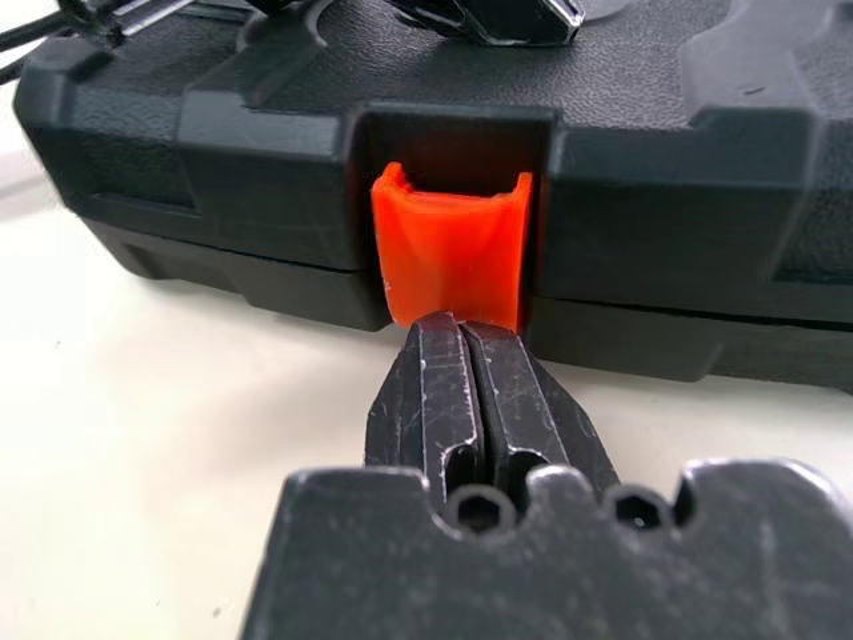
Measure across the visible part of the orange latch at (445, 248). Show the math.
Physical size ~ 2.7 cm
Edges: (377, 243), (523, 255)
Apparent size = sqrt((523 - 377)**2 + (255 - 243)**2) = 146 px
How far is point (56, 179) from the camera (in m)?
0.126
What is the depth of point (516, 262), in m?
0.091
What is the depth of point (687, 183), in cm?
7.8
